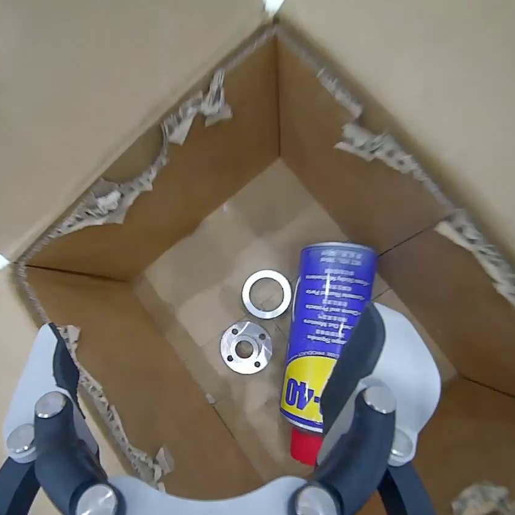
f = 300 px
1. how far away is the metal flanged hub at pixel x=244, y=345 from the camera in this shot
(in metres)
0.320m.
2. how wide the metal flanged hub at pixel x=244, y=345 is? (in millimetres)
About 54mm, judging by the image.
